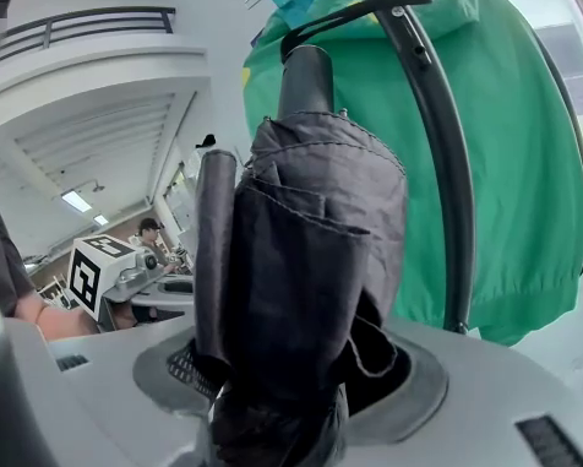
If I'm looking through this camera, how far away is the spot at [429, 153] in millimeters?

It's 188 mm away.

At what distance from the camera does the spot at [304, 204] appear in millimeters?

Looks like 66 mm.

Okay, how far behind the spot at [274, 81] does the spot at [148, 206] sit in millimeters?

Just about 3666 mm.

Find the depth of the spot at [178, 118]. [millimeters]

Close to 1914 mm.

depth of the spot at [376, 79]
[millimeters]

175 mm or so.

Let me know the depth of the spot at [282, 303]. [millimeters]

That's 69 mm.

